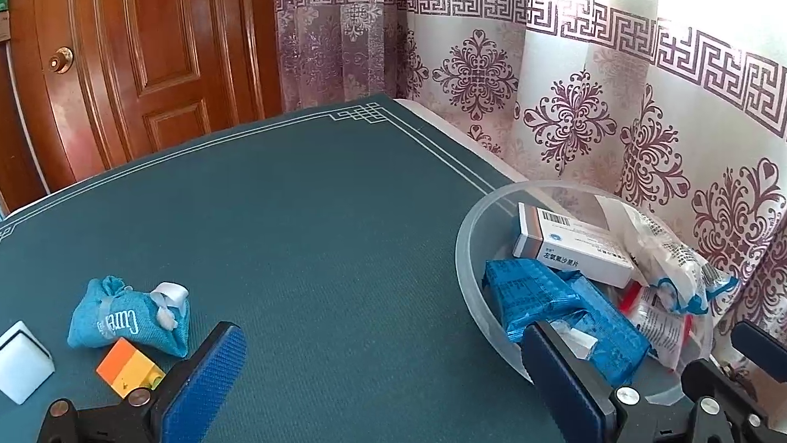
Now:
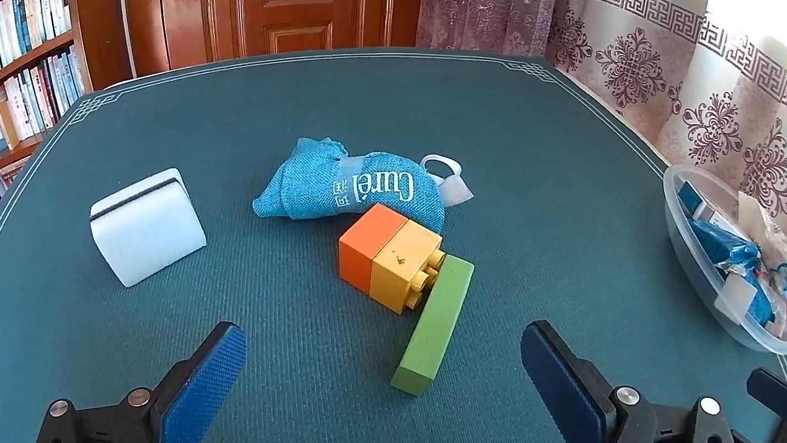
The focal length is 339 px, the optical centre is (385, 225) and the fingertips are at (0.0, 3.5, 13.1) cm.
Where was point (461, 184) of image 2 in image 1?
[169, 313]
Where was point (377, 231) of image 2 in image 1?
[116, 362]
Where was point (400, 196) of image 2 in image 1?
[131, 330]
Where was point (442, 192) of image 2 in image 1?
[158, 322]
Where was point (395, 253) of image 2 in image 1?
[123, 380]
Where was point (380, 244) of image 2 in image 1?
[116, 373]
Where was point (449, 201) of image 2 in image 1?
[165, 327]
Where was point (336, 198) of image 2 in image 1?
[102, 334]
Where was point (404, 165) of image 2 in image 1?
[131, 303]
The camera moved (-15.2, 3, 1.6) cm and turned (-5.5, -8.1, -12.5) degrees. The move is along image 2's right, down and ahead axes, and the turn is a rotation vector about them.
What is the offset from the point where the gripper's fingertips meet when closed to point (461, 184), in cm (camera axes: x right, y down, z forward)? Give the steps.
Match in image 1: (169, 313)
Lens distortion: too large to triangulate
Estimated depth ≈ 17.0 cm
Right of the camera = (x − centre x) × depth / focal length = (461 − 385) × 17.0 / 339 = 3.8 cm
Down from the camera = (y − centre y) × depth / focal length = (184 − 225) × 17.0 / 339 = -2.1 cm
From the fingertips = (right, down, depth) − fingertips = (3.8, -2.1, 17.0) − (0.0, 3.5, 13.1) = (3.8, -5.6, 3.9) cm
Between the fingers? no
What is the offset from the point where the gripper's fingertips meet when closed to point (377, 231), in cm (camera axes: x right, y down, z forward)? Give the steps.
Match in image 1: (116, 362)
Lens distortion: too large to triangulate
Estimated depth ≈ 15.8 cm
Right of the camera = (x − centre x) × depth / focal length = (377 − 385) × 15.8 / 339 = -0.4 cm
Down from the camera = (y − centre y) × depth / focal length = (231 − 225) × 15.8 / 339 = 0.3 cm
From the fingertips = (right, down, depth) − fingertips = (-0.4, 0.3, 15.8) − (0.0, 3.5, 13.1) = (-0.4, -3.2, 2.7) cm
Between the fingers? no
